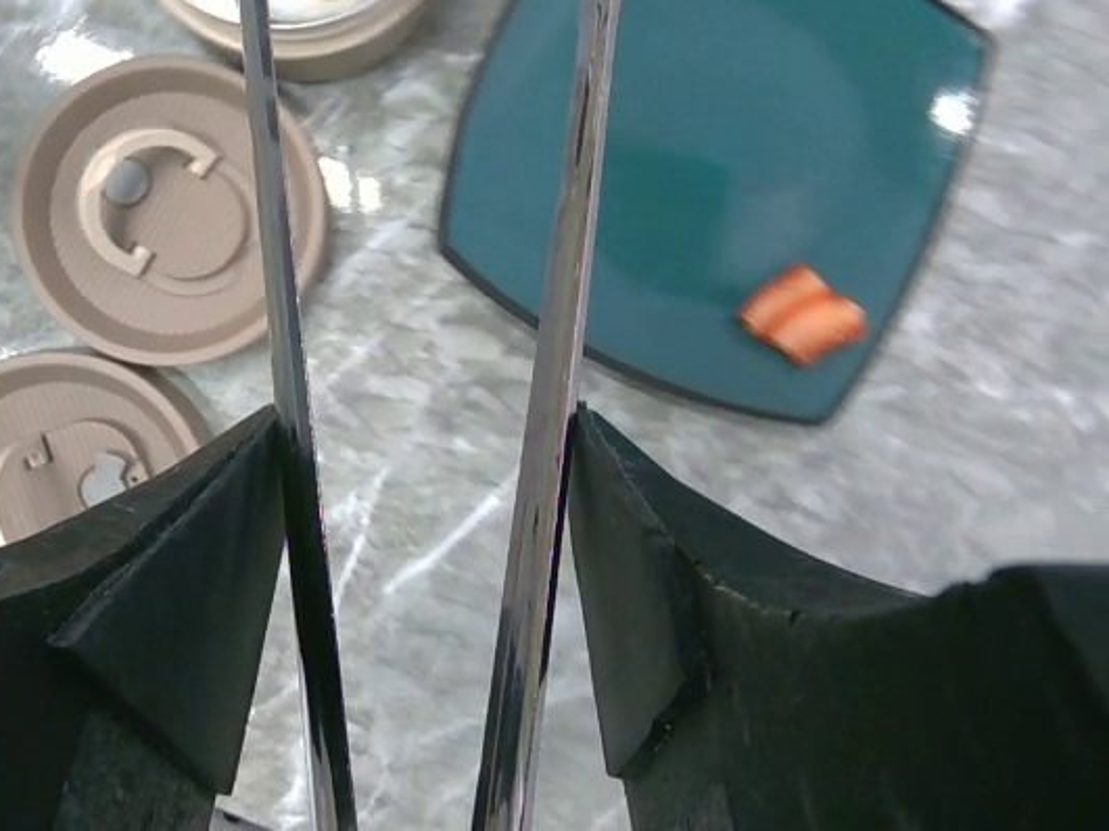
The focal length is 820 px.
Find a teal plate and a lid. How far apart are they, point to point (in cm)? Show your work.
Teal plate: at (800, 90), depth ≈ 32.0 cm
Lid: at (136, 236), depth ≈ 30.2 cm
Gap across the image ≈ 26.0 cm
Depth gap = 32.0 - 30.2 = 1.8 cm
Distance = sqrt(gap across the image^2 + depth gap^2) = sqrt(26.0^2 + 1.8^2) = 26.1 cm
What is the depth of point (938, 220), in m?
0.318
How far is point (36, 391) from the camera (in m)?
0.303
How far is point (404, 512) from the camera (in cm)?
32.3
